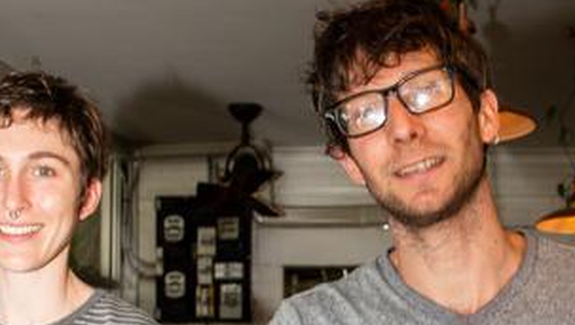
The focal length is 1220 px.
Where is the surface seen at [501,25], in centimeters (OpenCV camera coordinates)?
(91, -58, 519)

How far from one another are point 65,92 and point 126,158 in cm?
606

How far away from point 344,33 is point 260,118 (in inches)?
213

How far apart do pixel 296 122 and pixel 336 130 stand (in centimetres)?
546

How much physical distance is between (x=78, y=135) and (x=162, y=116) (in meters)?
5.21

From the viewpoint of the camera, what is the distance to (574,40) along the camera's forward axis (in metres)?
5.36

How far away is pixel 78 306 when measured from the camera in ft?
5.98

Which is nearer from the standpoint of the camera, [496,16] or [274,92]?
[496,16]

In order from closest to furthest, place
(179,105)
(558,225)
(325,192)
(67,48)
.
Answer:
(558,225)
(67,48)
(179,105)
(325,192)

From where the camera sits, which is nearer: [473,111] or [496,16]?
[473,111]

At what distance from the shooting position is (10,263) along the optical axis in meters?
1.75

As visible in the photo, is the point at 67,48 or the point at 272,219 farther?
the point at 272,219

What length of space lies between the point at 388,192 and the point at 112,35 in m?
4.06

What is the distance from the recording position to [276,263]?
26.0 feet

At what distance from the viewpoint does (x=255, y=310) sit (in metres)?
7.87

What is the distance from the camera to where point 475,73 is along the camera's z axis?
1.68 metres

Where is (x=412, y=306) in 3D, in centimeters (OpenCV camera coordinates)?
(17, 19, 160)

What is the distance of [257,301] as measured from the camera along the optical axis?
790cm

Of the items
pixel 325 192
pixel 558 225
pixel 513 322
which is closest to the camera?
pixel 513 322

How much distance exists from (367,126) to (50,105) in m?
0.51

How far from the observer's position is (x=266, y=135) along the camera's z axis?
756 cm

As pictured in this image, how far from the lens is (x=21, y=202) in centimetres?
174

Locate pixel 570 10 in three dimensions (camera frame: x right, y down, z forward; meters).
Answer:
(1.16, -0.62, 4.99)
